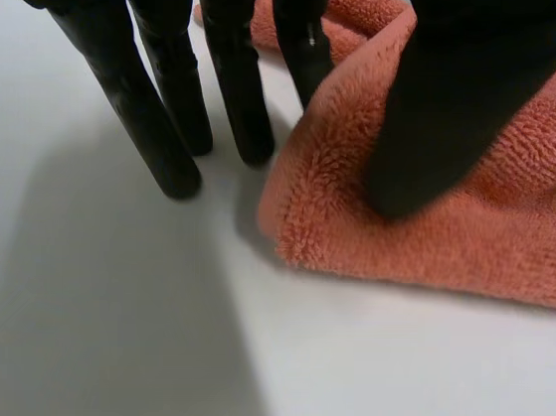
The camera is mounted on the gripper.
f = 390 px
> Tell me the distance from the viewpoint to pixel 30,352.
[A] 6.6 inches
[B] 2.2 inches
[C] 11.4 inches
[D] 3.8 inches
A
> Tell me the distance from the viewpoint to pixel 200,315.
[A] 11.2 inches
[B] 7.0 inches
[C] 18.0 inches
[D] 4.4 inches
B
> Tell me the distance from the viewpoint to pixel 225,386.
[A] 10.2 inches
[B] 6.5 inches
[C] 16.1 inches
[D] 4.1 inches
B
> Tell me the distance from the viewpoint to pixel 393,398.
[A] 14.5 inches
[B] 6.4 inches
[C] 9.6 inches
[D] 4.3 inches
B
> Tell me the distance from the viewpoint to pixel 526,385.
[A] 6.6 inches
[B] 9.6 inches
A
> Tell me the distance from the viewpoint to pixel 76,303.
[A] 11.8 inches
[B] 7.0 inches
B
